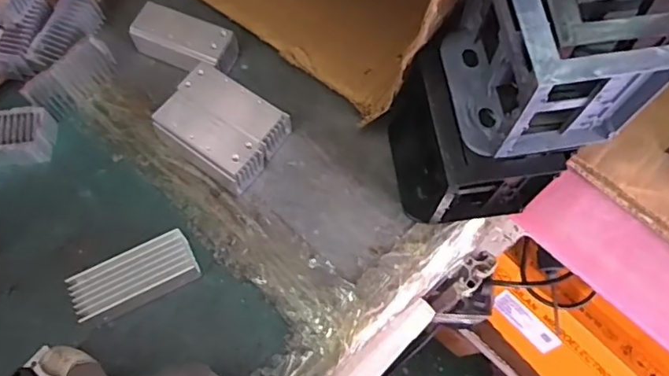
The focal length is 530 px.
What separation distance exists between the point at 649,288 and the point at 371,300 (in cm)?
23.9

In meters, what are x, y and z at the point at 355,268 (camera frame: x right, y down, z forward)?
(0.018, 0.071, 0.467)

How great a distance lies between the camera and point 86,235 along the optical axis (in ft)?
1.56

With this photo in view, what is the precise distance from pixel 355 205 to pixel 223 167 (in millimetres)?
125

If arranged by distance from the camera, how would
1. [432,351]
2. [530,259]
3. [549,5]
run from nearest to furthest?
1. [549,5]
2. [530,259]
3. [432,351]

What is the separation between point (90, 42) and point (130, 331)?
29.0cm

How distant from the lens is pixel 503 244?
0.57m

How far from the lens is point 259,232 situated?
48.1 cm

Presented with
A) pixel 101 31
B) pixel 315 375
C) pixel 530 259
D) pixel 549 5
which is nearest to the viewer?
pixel 549 5

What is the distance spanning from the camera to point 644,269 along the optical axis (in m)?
0.48

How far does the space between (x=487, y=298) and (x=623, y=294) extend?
6.82 inches

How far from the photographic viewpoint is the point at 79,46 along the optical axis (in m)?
0.52

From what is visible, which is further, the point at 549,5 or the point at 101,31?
the point at 101,31

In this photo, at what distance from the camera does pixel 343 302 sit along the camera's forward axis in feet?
1.49

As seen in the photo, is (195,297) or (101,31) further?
(101,31)

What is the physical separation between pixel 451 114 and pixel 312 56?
0.18 meters

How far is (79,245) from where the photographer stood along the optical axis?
1.553 feet

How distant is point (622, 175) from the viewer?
49.5cm

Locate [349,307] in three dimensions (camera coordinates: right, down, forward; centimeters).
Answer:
(1.3, 10.2, 45.3)

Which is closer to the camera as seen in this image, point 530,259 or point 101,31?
point 101,31

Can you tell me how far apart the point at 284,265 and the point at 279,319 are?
0.05 meters

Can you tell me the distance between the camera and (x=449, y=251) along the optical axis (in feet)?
1.60

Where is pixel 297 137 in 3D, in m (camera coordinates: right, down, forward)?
(-0.037, -0.050, 0.517)
